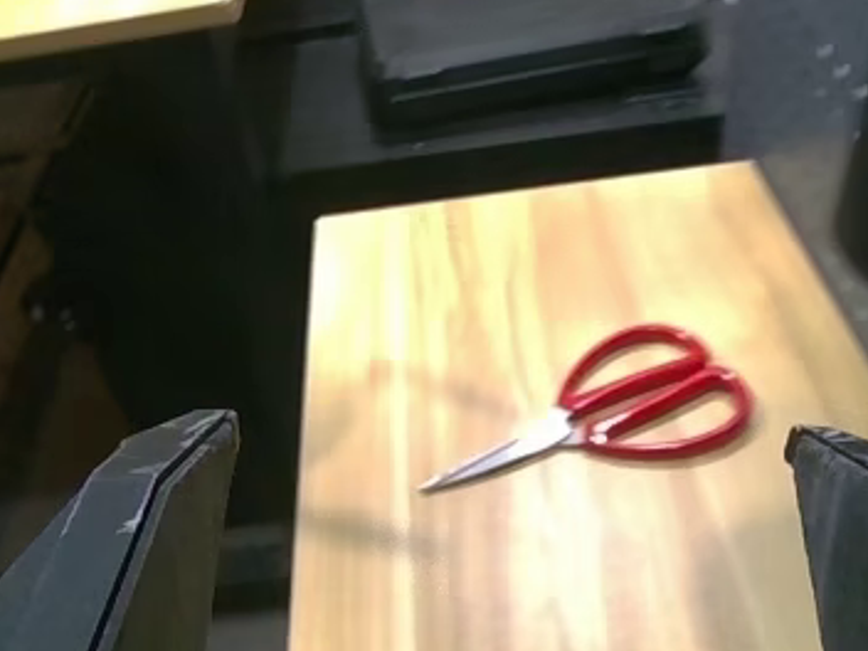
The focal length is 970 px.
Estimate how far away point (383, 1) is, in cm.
104.9
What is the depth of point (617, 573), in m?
0.41
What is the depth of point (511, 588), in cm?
40.7
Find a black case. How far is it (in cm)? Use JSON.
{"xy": [578, 28], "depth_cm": 92.1}
